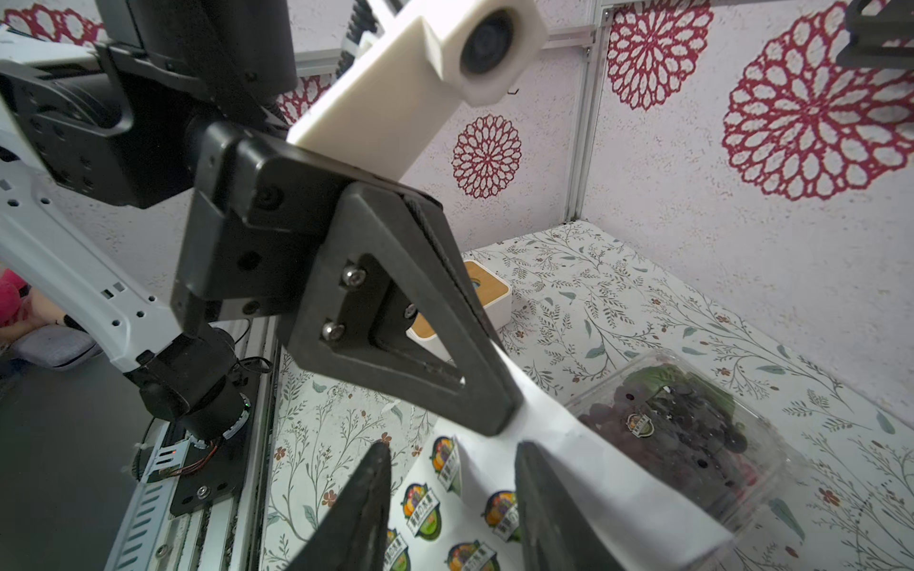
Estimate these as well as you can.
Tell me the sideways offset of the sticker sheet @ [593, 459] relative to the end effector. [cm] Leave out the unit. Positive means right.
3.8

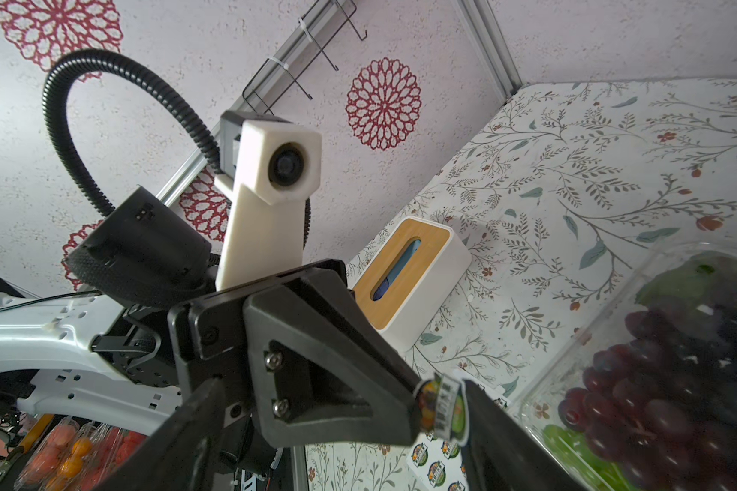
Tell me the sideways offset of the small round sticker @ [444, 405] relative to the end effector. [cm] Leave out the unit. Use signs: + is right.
3.2

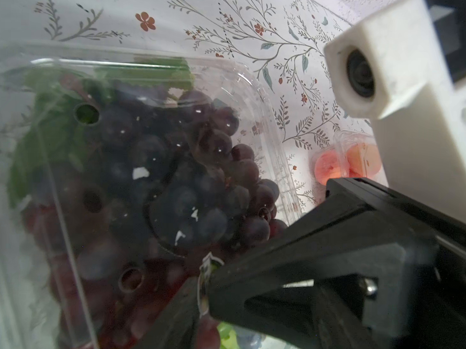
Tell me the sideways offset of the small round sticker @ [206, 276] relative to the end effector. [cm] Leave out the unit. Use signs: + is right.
-2.4

